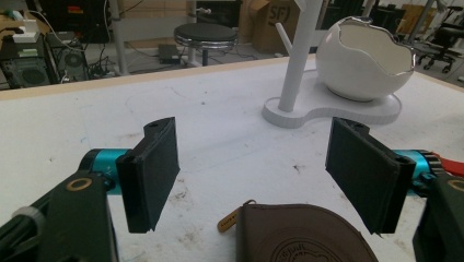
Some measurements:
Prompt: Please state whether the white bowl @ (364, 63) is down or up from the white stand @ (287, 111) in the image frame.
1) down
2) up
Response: 2

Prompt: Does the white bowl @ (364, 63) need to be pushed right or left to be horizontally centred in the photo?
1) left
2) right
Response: 1

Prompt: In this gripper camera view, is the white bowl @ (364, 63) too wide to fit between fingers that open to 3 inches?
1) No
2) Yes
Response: 2

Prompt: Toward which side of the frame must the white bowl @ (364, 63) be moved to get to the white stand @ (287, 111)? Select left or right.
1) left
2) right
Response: 1

